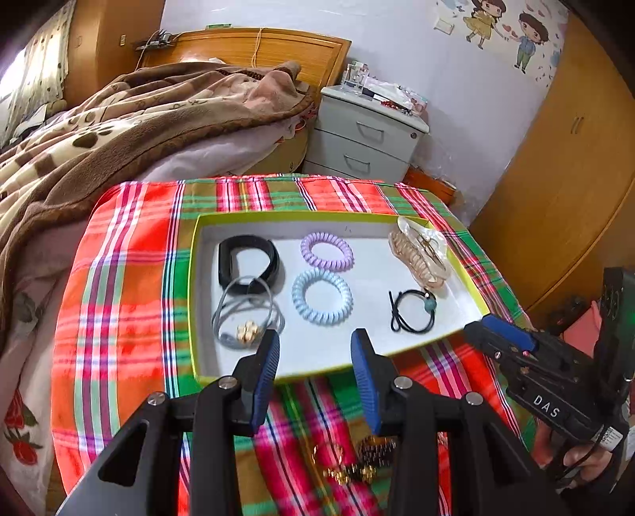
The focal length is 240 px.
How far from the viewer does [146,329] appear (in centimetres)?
15.4

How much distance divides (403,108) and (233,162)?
2.289ft

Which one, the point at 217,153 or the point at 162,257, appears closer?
the point at 162,257

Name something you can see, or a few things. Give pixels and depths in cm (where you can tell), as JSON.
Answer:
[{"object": "grey nightstand", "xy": [365, 135], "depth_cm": 76.5}, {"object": "blue coil tie", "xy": [322, 296]}, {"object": "teal bead", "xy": [430, 305], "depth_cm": 22.9}, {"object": "green-rimmed tray", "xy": [193, 278], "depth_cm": 16.7}, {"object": "black band", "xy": [246, 258]}, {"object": "gold charm", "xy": [248, 332], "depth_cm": 16.3}]

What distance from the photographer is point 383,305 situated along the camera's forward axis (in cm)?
22.6

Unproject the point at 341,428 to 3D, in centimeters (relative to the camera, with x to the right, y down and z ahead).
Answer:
(1.9, 10.9, 14.7)

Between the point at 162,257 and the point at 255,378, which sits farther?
the point at 162,257

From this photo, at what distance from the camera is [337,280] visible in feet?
0.726

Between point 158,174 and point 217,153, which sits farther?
point 217,153

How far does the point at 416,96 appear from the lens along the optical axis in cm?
83.9

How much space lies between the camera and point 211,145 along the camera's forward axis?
42.2 cm

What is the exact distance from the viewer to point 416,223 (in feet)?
0.891

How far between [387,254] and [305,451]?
0.221 metres

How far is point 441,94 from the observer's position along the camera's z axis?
866mm

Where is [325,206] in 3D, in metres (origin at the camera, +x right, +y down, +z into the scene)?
(0.014, -0.083, 0.298)

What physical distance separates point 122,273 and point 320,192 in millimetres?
260

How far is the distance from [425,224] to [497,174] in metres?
1.263

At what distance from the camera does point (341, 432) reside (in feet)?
0.475
